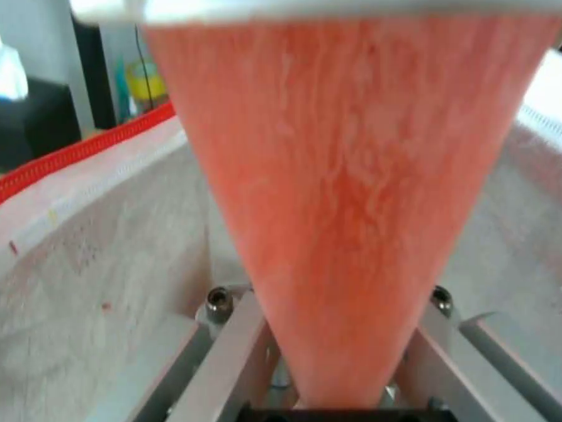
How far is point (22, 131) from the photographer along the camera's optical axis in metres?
0.494

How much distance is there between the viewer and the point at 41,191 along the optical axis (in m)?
0.151

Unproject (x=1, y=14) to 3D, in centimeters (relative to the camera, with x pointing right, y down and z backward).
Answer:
(-55.1, -29.1, -59.1)

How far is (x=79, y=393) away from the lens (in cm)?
19.1

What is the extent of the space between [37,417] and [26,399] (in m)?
0.012

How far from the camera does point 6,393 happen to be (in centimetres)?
14.8

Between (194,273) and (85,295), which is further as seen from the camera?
(194,273)

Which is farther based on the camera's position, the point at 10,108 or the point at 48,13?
the point at 48,13

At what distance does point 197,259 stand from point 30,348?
0.443 feet

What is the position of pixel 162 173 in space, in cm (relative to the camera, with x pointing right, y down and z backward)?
(-8.3, -1.9, -21.0)

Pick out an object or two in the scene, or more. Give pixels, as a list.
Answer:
- red cup (347,190)

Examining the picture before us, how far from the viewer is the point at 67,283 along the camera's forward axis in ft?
0.574

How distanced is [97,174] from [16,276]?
0.054 metres

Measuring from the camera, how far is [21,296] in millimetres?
152

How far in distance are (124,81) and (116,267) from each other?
2.705 feet

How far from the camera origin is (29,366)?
15.8 centimetres

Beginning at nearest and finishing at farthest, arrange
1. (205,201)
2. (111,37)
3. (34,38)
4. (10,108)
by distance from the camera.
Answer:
(205,201), (10,108), (34,38), (111,37)

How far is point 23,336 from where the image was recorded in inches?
6.09
